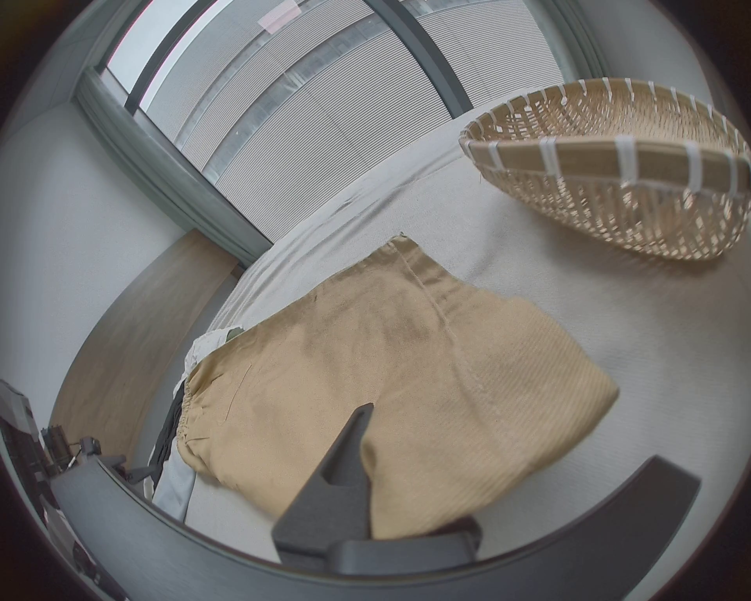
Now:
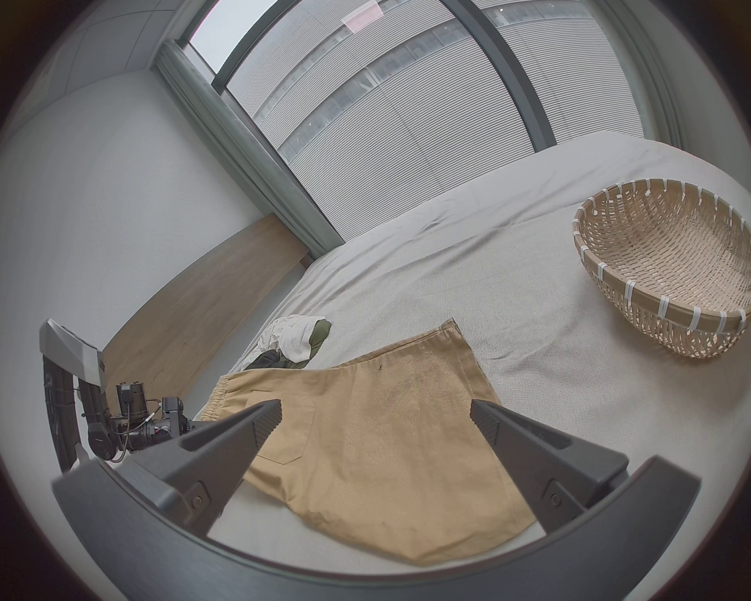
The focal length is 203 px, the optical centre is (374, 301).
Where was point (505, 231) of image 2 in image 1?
[409, 186]
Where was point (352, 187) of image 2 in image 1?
[271, 186]
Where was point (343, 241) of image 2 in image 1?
[271, 243]
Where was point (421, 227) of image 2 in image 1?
[335, 209]
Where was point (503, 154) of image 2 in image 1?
[420, 128]
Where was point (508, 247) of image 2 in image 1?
[410, 200]
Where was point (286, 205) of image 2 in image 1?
[207, 217]
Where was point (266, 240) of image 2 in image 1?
[191, 257]
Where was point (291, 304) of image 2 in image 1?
[222, 318]
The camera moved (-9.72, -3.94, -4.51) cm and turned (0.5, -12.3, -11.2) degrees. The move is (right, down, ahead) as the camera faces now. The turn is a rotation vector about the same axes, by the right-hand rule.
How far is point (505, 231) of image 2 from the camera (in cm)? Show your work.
Match in image 1: (409, 186)
Lens distortion: too large to triangulate
Depth by eye: about 36.5 cm
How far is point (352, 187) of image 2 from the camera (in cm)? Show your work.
Match in image 1: (271, 186)
Lens distortion: too large to triangulate
Depth by eye: about 115.4 cm
